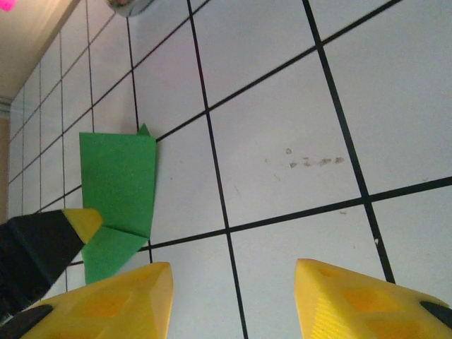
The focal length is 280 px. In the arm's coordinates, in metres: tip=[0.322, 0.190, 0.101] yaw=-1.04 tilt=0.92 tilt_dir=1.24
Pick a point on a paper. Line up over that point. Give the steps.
Paper: pixel (116, 180)
Going straight down, the gripper lands at: (332, 252)
Offset right in the image ≈ -0.206 m
Offset up in the image ≈ 0.063 m
Image right, in the arm's axes = (cos(yaw), sin(yaw)) = (cos(-1.04), sin(-1.04)) = (0.506, -0.862)
Image up, in the arm's axes = (-sin(yaw), cos(yaw)) = (0.862, 0.506)
Move = offset right × image right + offset up × image up = -0.206 × (0.506, -0.862) + 0.063 × (0.862, 0.506) = (-0.050, 0.209) m
Target = tip + move = (0.322, 0.190) + (-0.050, 0.209) = (0.272, 0.399) m
Length of the move = √((-0.050)² + 0.209²) = 0.215 m
Lined up before moving (within 0.02 m)? 0.215 ≥ 0.02, so no
